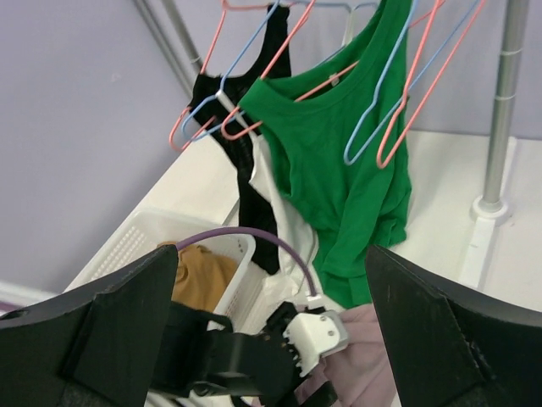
Now find how far pixel x=418, y=300 is from pixel x=367, y=351. [mm] Roughly is fine.
483 millimeters.

Pixel x=480, y=120 is how far from pixel x=137, y=103? [mm] Roughly is fine.
868 millimeters.

Am I right that pixel x=367, y=351 is closer to the camera than pixel x=137, y=103, or not? Answer yes or no.
Yes.

What's the z-distance of pixel x=480, y=120 from the camera? [mm] Roughly is fine.
699 millimeters.

What is the true 3D distance from pixel x=506, y=268 to pixel x=236, y=70? [mm] Roughly is fine.
786 millimeters.

